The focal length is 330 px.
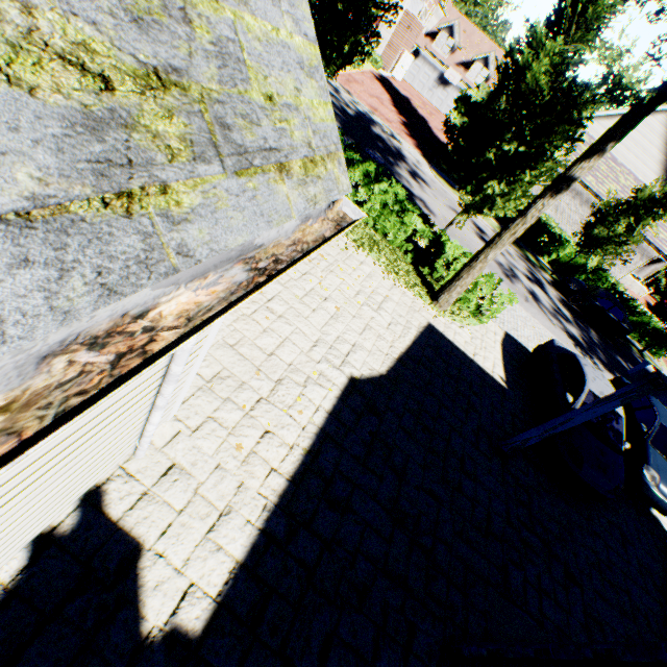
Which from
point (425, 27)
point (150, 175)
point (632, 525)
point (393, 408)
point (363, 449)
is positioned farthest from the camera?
point (425, 27)

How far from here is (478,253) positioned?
938 centimetres

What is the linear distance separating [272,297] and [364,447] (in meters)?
3.33

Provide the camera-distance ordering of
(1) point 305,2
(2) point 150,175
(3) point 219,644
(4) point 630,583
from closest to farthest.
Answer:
(2) point 150,175 → (1) point 305,2 → (3) point 219,644 → (4) point 630,583

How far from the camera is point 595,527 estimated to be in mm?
7816

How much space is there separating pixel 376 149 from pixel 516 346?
43.0 ft

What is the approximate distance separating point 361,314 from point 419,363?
1.84m

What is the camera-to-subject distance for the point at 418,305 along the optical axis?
32.2 feet

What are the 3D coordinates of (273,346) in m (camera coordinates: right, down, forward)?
(-1.06, 0.23, 5.91)

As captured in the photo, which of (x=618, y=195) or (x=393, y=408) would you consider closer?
(x=393, y=408)

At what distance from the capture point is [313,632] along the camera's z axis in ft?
12.2

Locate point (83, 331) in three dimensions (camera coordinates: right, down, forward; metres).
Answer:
(-0.80, -0.01, 1.07)

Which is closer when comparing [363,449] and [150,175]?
[150,175]

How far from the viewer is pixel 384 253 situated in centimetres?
1069

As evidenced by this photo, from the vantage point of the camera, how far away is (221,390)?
4879mm

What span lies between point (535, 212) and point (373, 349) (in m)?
5.58

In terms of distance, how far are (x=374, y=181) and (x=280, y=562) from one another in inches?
397

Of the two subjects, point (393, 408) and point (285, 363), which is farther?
point (393, 408)

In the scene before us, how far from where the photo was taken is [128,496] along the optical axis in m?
3.57

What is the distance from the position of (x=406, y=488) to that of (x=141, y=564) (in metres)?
3.90

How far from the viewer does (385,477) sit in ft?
18.0

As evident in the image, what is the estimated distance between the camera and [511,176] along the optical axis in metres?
11.7

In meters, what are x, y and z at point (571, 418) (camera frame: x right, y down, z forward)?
(4.66, 1.66, 6.52)
